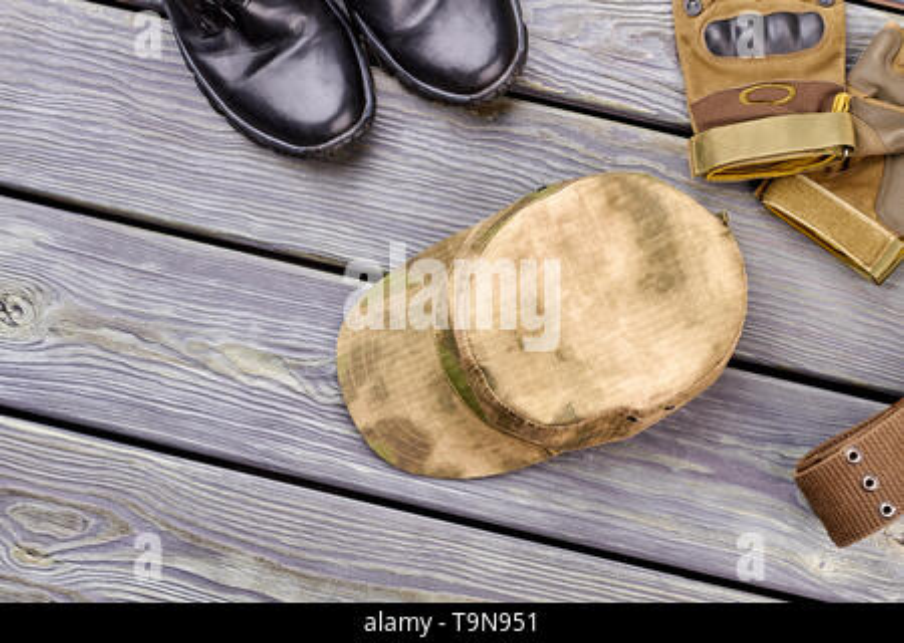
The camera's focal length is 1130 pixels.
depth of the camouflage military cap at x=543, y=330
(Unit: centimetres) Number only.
65.3

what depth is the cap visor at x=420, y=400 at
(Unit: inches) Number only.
28.6

